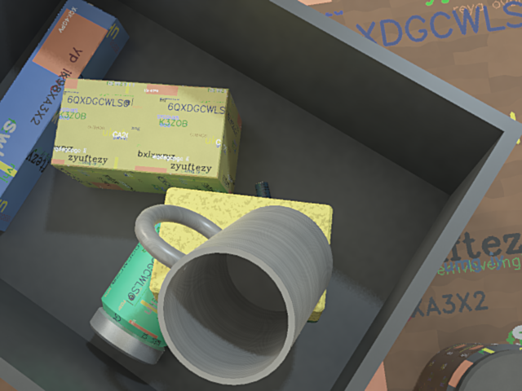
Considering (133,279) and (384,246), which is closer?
(133,279)

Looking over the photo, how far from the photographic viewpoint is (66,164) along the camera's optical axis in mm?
479

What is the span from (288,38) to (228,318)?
175 mm

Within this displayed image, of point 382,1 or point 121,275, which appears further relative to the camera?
point 382,1

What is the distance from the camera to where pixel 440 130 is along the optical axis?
0.414 meters

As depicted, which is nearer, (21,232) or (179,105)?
(179,105)

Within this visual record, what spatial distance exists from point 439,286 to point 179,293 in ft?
0.804

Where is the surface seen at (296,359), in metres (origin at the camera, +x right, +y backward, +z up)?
(0.026, -0.510, -0.122)

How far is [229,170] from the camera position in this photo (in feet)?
1.681

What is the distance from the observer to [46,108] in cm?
53.1

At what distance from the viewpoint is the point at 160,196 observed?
546 millimetres

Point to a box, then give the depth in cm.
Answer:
(148,136), 47.8 cm

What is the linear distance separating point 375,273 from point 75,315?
0.233 meters

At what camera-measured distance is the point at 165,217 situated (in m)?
0.370

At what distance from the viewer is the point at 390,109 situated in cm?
43.2

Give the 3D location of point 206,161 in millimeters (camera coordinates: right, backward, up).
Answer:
(-37, -470, 23)

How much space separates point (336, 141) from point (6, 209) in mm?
264

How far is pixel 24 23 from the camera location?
0.565 metres
